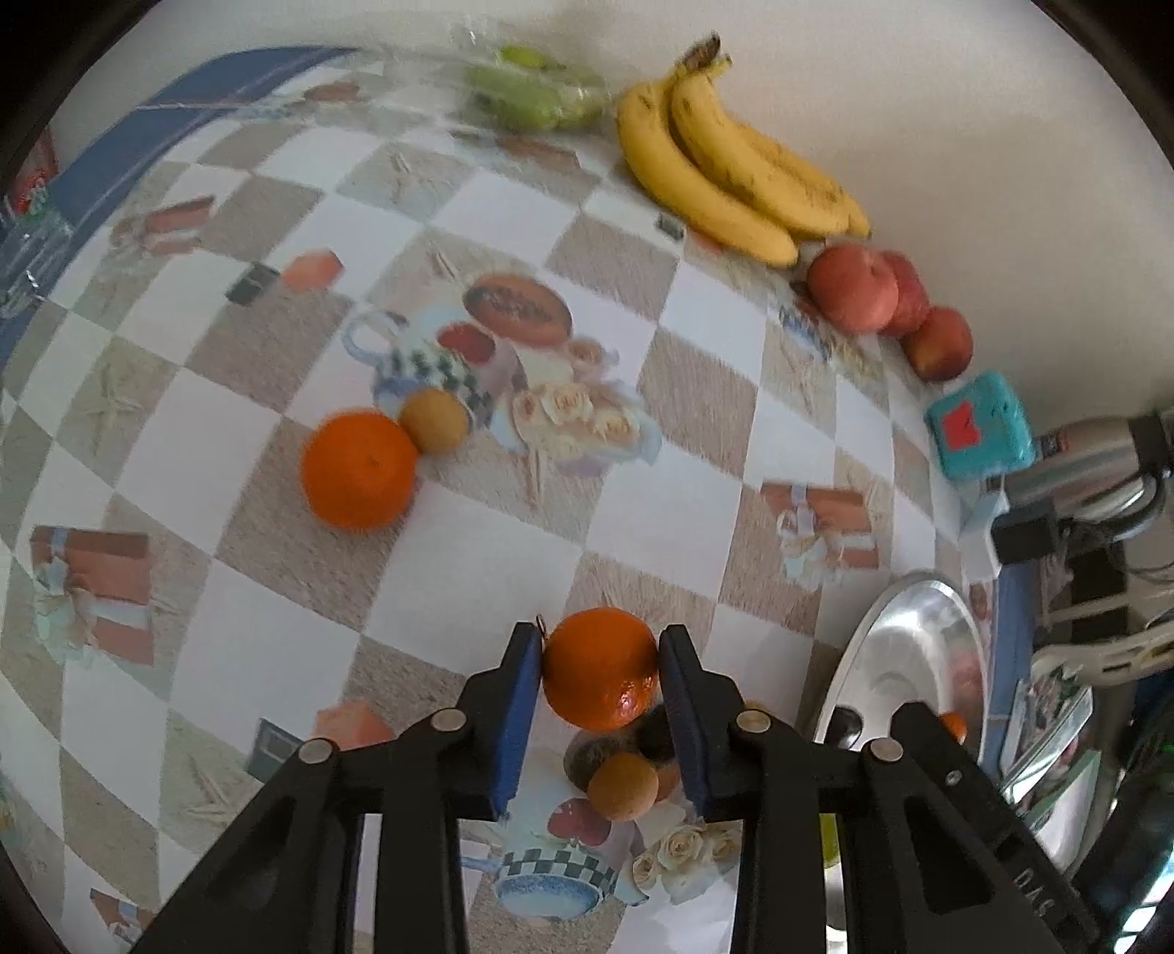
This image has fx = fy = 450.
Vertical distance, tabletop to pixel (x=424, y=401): 2.0cm
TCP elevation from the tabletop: 3.7cm
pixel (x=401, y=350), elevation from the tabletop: 0.0cm
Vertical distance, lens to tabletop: 16.3cm
